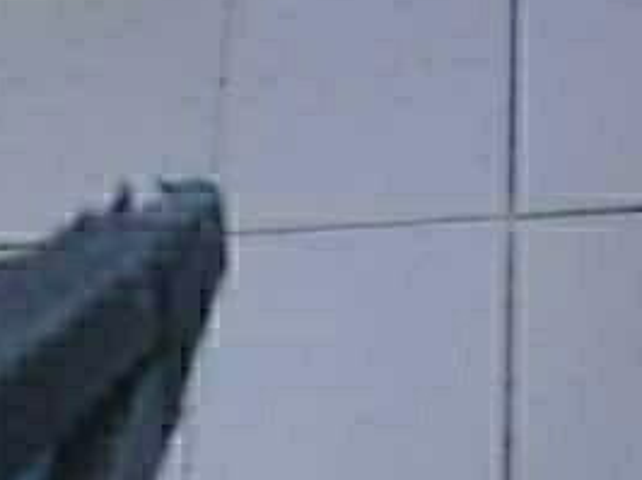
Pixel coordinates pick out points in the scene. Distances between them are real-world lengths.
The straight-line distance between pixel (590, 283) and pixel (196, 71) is 0.45 meters.
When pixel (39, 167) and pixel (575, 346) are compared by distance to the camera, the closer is pixel (575, 346).
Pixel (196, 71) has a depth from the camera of 1.51 meters.
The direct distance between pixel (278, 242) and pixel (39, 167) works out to 0.26 meters.
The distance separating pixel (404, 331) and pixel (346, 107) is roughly 0.23 meters.
